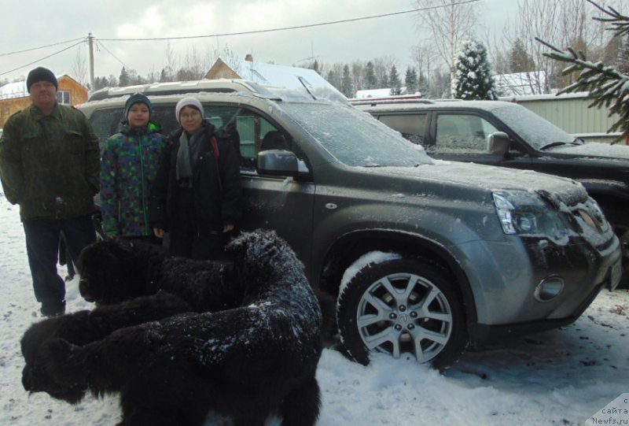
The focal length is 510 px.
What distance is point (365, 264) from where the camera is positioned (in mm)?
3564

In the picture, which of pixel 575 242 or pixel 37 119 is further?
pixel 37 119

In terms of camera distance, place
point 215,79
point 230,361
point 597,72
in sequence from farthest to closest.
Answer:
1. point 215,79
2. point 597,72
3. point 230,361

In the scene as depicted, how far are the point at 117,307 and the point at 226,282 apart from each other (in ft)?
2.07

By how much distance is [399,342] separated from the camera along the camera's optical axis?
3.54 meters

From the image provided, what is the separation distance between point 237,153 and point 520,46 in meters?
25.0

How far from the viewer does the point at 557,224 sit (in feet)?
11.0

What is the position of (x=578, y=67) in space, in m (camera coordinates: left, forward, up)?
(-1.95, 3.78, 1.08)

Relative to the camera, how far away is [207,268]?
316cm

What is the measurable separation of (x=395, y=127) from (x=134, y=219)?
14.0ft

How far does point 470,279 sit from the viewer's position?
326 cm

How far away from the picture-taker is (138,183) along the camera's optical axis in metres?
4.13

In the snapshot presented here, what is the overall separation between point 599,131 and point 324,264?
14169mm

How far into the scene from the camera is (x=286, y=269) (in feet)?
9.00

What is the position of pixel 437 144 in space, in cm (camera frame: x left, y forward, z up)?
(-167, 693, 93)

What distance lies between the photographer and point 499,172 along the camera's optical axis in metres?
4.14

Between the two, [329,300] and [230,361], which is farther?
[329,300]

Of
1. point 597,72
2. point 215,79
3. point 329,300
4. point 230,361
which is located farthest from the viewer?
point 215,79

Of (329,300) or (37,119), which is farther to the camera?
(37,119)

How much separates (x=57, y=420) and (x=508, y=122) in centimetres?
581

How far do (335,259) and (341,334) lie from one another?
553mm

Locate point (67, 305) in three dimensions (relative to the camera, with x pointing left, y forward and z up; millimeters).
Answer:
(2386, 4926, -895)

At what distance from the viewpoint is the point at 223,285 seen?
2975 mm
